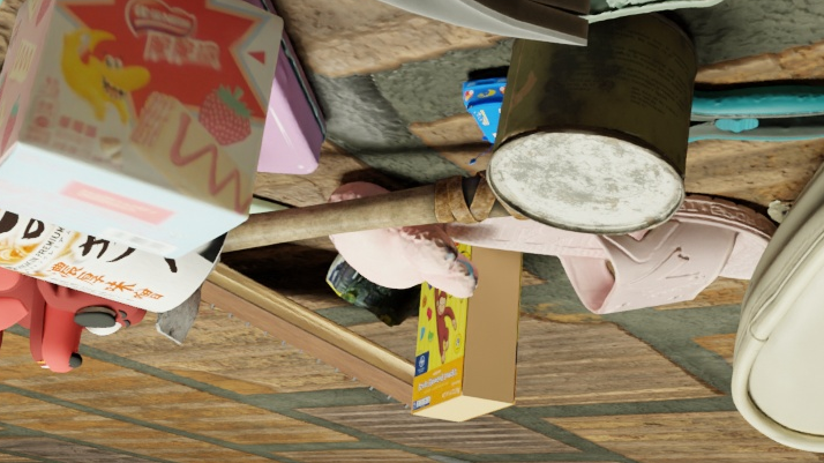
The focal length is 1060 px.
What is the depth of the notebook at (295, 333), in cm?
87.6
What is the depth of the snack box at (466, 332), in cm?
76.8
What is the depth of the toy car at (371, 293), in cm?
82.9
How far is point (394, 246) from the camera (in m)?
0.672
